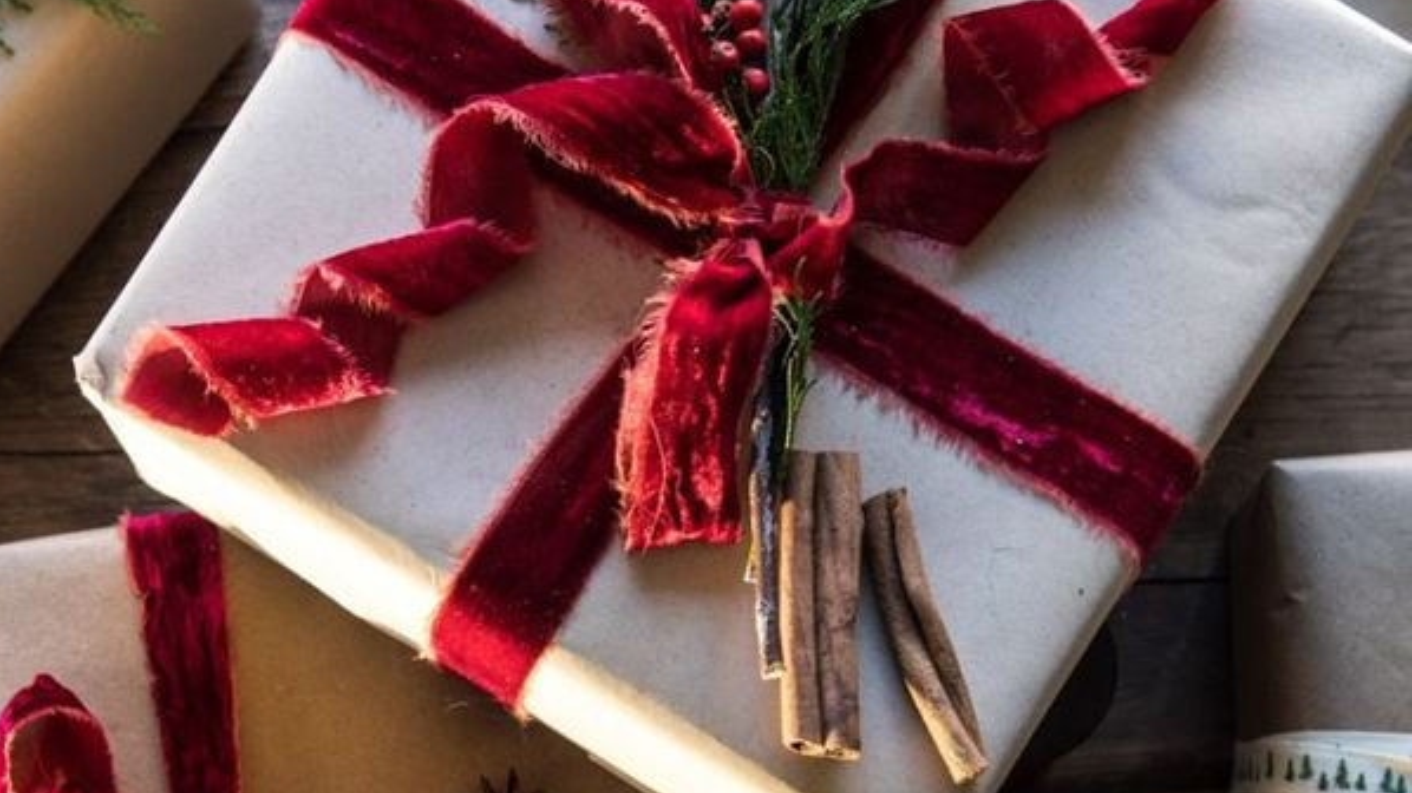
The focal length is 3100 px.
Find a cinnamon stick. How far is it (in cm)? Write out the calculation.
Position in the image: (922, 636)
Edge pixels: (874, 494), (969, 782)
Size in pixels = √((969 − 874)² + (782 − 494)²) = 303 px
Physical size ≈ 6.9 cm
Depth = focal length × physical size ÷ size in pixels = 3100 × 6.9 ÷ 303 = 70.6 cm
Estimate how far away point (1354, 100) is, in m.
0.73
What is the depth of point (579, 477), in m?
0.72
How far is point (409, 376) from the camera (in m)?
0.72
